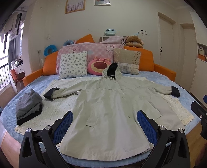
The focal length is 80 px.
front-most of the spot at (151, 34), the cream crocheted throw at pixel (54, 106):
cream crocheted throw at pixel (54, 106)
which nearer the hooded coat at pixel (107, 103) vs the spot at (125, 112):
spot at (125, 112)
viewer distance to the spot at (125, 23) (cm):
115.0
